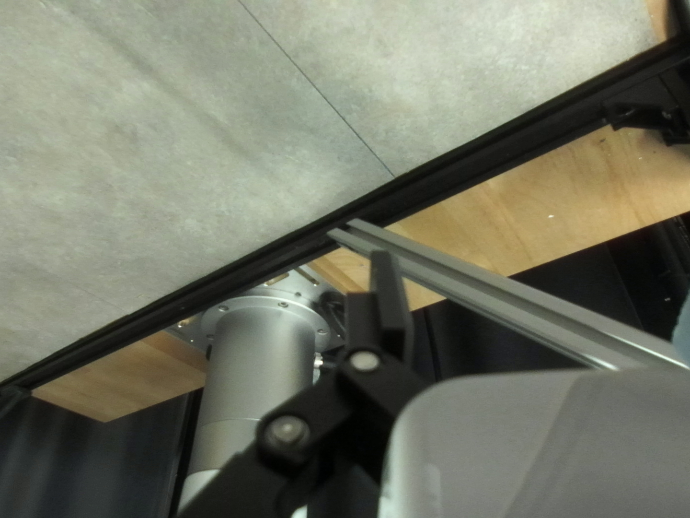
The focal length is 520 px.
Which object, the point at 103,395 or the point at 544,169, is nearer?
the point at 544,169

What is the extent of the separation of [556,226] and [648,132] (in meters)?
0.088

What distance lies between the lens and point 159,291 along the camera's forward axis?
1.467 ft

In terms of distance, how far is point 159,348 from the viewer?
0.515 m

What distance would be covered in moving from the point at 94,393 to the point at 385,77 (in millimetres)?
532

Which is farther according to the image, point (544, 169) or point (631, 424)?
point (544, 169)

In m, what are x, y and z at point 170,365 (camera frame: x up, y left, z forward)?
(-0.115, 0.188, 0.546)

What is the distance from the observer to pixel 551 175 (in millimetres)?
343

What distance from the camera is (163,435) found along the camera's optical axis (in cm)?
88.9

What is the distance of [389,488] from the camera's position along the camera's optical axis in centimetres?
7.1

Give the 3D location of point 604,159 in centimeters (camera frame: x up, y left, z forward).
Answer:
(6.2, -16.3, 33.3)

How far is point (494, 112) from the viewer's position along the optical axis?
0.304m

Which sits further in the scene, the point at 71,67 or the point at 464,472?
the point at 71,67

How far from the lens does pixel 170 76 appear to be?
0.944ft

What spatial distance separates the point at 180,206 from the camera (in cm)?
36.7

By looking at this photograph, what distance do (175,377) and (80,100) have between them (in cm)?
35.3

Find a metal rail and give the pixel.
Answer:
[486, 288]

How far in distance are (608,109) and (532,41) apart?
0.053 metres
